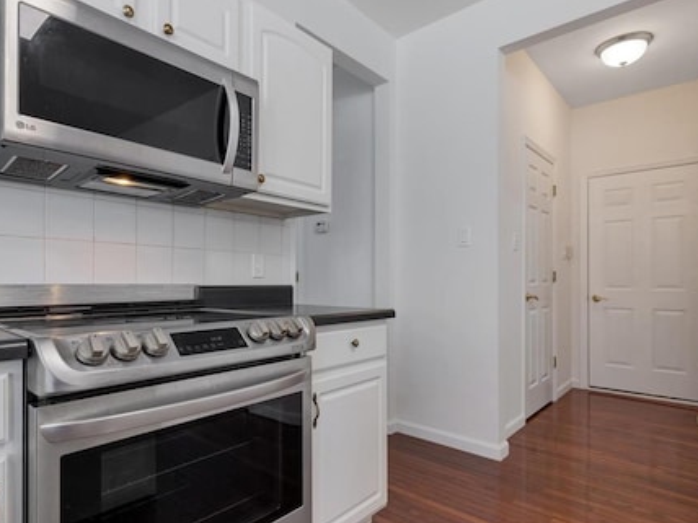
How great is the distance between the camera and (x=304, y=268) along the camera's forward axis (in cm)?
365

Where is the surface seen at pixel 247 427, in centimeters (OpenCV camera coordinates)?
(-29, 46, 124)

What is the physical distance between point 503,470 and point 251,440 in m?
1.79

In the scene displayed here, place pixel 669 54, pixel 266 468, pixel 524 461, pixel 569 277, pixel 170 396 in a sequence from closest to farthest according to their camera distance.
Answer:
pixel 170 396, pixel 266 468, pixel 524 461, pixel 669 54, pixel 569 277

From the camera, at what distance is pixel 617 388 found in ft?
14.2

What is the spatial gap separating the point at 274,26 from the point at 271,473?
1.61 meters

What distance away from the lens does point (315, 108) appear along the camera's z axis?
6.50ft

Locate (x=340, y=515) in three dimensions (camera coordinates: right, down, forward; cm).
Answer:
(-4, 90, 161)

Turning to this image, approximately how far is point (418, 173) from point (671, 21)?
5.89 ft

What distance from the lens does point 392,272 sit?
10.3 ft

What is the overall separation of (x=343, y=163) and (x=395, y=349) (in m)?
1.40

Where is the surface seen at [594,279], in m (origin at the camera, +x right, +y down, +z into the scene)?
(2.25, 0.18, 4.51)

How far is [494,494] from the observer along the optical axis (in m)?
2.22

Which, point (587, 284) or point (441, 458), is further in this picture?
point (587, 284)

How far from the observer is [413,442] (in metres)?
2.94

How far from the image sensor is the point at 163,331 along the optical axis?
102 centimetres

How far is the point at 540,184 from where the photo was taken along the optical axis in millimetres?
3779

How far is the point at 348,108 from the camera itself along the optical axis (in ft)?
11.2

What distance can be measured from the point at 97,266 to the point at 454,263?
205 centimetres

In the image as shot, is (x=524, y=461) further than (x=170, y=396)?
Yes

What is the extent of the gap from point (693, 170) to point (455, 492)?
3458 mm

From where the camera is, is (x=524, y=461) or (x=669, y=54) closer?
(x=524, y=461)

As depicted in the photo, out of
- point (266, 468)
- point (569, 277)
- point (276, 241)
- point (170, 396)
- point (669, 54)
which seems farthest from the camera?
point (569, 277)
